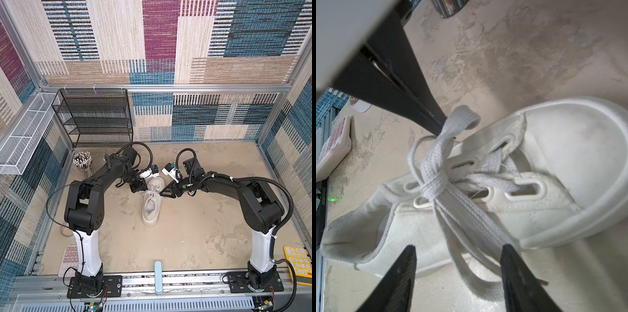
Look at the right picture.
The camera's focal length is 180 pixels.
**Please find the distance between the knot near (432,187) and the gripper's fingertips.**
39 mm

